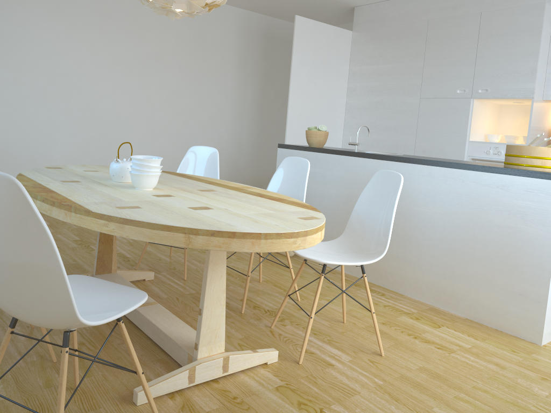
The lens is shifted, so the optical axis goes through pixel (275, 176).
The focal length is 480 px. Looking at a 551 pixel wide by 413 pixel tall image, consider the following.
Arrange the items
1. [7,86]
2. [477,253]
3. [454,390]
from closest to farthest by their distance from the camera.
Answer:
[454,390]
[477,253]
[7,86]

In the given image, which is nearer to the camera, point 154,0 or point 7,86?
point 154,0

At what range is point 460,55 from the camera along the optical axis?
16.1 ft

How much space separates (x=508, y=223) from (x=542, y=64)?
238 centimetres

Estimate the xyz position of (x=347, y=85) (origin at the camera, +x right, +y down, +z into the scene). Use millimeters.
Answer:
(921, -1163, 6103)

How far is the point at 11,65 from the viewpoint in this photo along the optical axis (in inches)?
193

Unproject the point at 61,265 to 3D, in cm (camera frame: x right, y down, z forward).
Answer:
(-55, 23, 123)

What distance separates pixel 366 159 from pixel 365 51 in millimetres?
2755

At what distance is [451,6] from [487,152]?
1.60 meters

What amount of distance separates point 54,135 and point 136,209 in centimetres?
402

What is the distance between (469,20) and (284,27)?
116 inches

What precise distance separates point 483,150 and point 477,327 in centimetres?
242

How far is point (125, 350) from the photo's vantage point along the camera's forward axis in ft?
7.19

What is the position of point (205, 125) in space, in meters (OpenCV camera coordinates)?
(-0.95, -0.69, 6.42)

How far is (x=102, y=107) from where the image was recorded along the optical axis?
5531 mm

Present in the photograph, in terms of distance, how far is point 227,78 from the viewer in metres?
6.55

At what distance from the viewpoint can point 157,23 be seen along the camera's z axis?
5828mm

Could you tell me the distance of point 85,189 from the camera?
85.3 inches

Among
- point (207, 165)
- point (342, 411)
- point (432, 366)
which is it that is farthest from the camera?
point (207, 165)

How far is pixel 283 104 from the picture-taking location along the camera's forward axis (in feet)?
23.7

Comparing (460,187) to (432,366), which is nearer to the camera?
(432,366)

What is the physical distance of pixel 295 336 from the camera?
2486 millimetres
